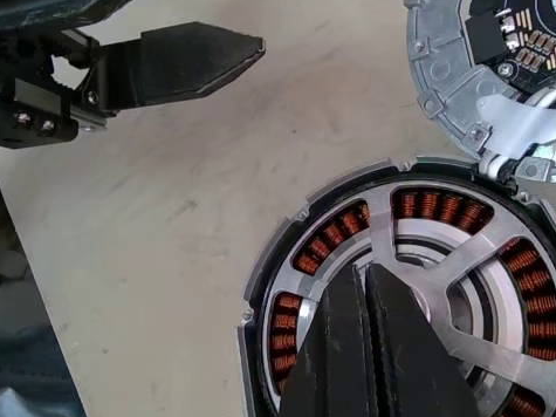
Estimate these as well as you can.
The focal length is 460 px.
Prompt: How far away from the viewer does the spot at (107, 211) sit?
Response: 250 millimeters

Prompt: Next: depth of the spot at (137, 224) minus depth of the spot at (397, 190).
Response: 115 millimeters

Prompt: Which is further off, the spot at (316, 80) or the spot at (279, 265)?
Response: the spot at (316, 80)

Prompt: What is the distance between the camera and the spot at (348, 192)?
Response: 126 millimeters

Prompt: What depth would a depth sensor at the camera report for the spot at (479, 163)?
Response: 114 millimeters

